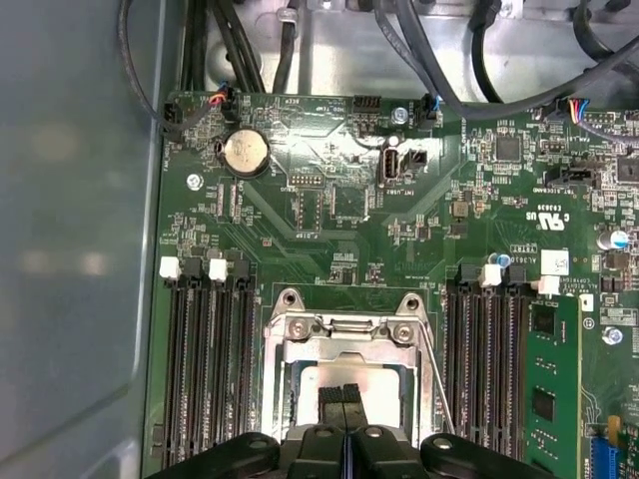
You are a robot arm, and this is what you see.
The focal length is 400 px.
farthest of the point at x=358, y=380 and the point at x=494, y=23 = the point at x=494, y=23
camera-to-point at x=307, y=440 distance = 0.105 meters
the point at x=153, y=73 camera distance = 0.177 meters
the point at x=598, y=93 camera depth = 0.200 meters
line length the point at x=564, y=229 to the point at x=153, y=73 = 0.202 meters
the point at x=410, y=196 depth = 0.184 meters
depth at the point at x=564, y=229 = 0.184 meters
